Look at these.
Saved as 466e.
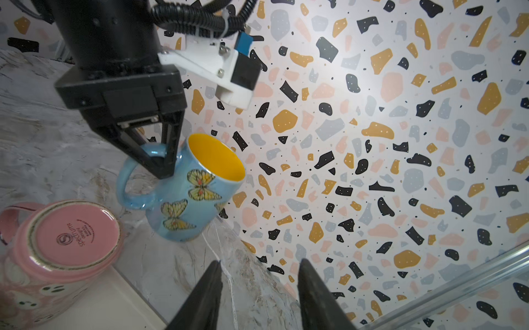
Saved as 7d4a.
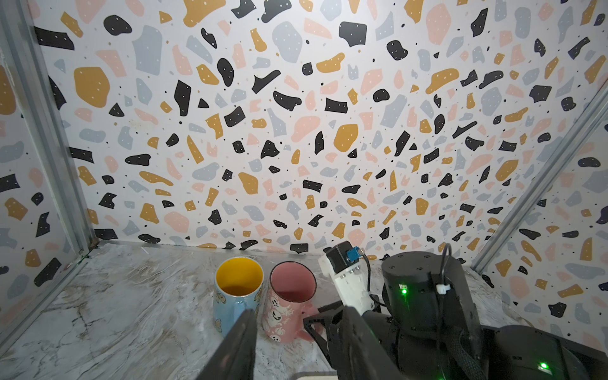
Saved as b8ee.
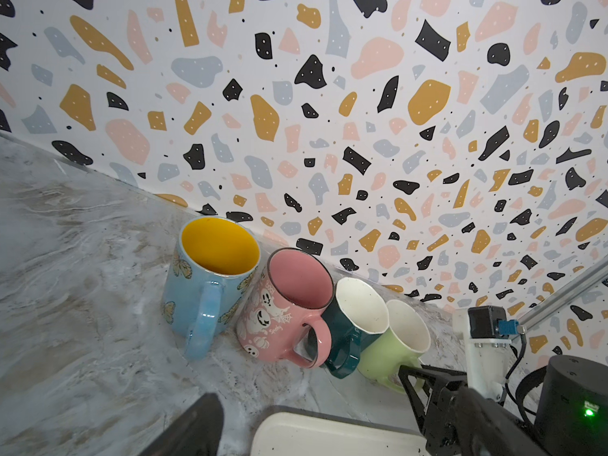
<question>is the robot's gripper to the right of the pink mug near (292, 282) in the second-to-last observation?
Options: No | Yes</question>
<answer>Yes</answer>
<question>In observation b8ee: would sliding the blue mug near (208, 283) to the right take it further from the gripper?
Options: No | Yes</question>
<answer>No</answer>
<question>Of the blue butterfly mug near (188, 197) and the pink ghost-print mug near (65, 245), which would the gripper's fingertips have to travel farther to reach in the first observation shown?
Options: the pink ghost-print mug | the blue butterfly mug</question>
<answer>the pink ghost-print mug</answer>
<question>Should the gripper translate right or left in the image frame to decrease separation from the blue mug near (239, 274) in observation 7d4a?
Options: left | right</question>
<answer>left</answer>
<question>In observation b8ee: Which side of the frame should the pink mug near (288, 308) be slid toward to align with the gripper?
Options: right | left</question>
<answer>right</answer>
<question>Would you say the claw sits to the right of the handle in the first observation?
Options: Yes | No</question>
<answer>Yes</answer>
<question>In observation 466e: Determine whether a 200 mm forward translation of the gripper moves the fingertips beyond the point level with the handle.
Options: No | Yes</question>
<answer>Yes</answer>
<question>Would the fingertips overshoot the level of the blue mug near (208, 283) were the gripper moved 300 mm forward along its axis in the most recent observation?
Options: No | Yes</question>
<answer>Yes</answer>
